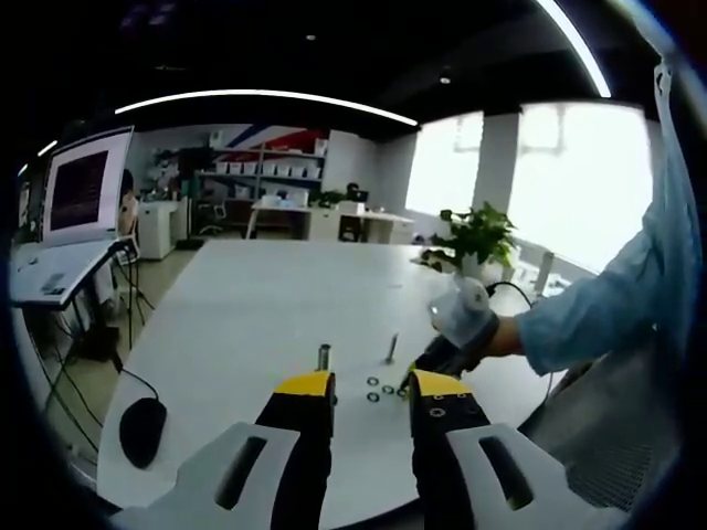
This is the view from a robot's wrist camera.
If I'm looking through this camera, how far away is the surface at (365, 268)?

Roughly 913 mm from the viewpoint.

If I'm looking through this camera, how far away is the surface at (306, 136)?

Roughly 5008 mm from the viewpoint.

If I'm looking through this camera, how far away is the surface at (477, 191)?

Roughly 2856 mm from the viewpoint.

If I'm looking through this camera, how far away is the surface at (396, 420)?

Roughly 281 mm from the viewpoint.

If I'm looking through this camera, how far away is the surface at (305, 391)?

Roughly 87 mm from the viewpoint.

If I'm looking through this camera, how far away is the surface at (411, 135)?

Roughly 4393 mm from the viewpoint.

